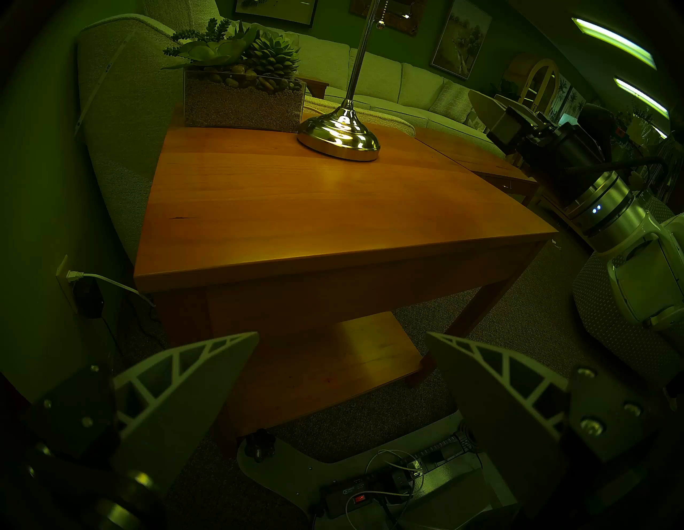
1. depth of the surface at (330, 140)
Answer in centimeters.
39.1 cm
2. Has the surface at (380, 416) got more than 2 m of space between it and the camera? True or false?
false
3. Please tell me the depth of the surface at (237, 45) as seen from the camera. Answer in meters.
0.323 m
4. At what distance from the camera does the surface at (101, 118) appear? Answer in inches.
19.4 in
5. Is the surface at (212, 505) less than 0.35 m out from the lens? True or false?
false
